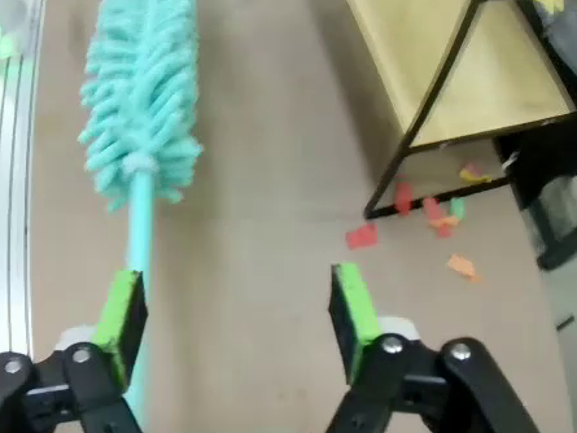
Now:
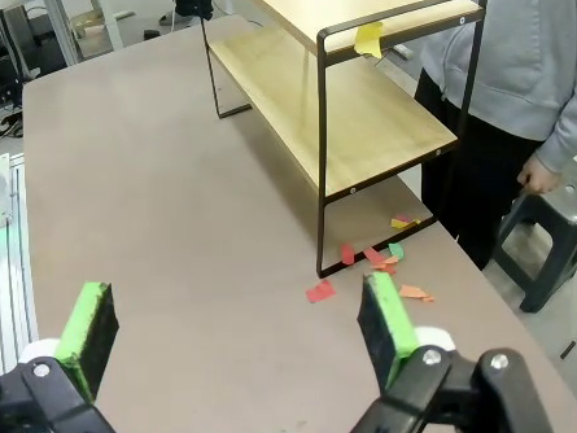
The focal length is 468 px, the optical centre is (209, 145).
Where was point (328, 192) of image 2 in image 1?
[416, 141]
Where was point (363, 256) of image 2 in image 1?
[420, 205]
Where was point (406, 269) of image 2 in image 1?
[461, 235]
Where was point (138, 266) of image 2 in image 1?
hidden
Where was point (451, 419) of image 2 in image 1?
on the gripper
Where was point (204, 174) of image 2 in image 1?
[256, 49]
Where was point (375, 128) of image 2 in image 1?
[485, 67]
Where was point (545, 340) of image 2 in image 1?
[549, 303]
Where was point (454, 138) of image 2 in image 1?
[570, 111]
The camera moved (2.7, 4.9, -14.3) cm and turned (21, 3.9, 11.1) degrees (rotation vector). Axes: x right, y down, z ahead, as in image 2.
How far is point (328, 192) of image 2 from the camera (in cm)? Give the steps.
In image 1: (416, 141)
Lens distortion: too large to triangulate
Depth ≈ 50.5 cm
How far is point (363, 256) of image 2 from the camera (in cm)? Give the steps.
In image 1: (420, 205)
Lens distortion: too large to triangulate
Depth ≈ 61.7 cm
